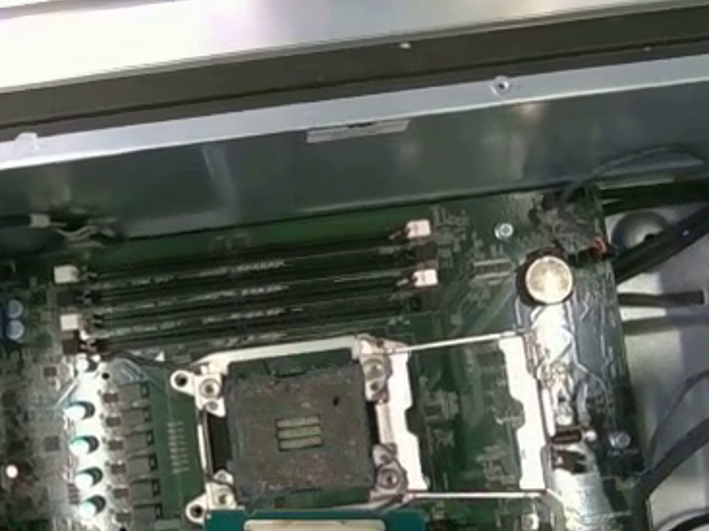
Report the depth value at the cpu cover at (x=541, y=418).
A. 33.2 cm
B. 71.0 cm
A. 33.2 cm
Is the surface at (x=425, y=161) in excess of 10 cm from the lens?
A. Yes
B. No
A. Yes
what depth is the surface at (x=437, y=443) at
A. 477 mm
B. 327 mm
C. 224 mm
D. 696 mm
B. 327 mm
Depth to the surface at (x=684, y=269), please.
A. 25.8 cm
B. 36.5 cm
B. 36.5 cm
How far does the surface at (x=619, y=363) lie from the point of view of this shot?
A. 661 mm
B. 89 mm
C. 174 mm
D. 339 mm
D. 339 mm
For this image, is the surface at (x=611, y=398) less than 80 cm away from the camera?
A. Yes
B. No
A. Yes
